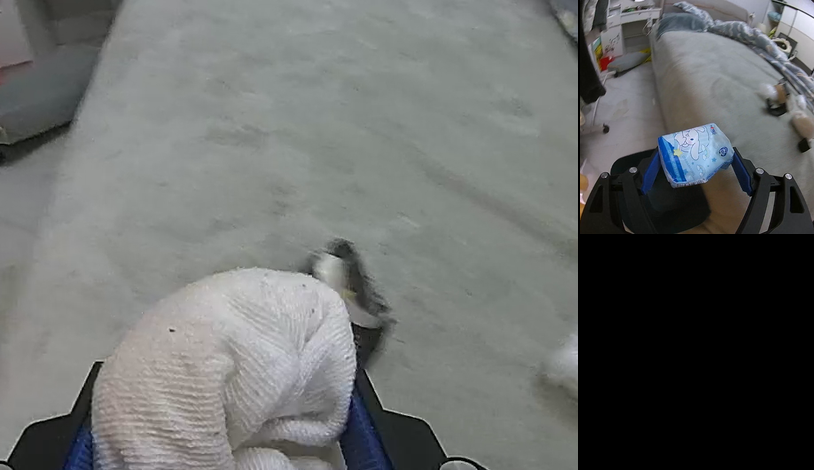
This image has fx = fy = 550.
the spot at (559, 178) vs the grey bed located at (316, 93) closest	the spot at (559, 178)
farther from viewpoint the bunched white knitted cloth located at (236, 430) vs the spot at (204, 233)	the spot at (204, 233)
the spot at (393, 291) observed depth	29.0 centimeters
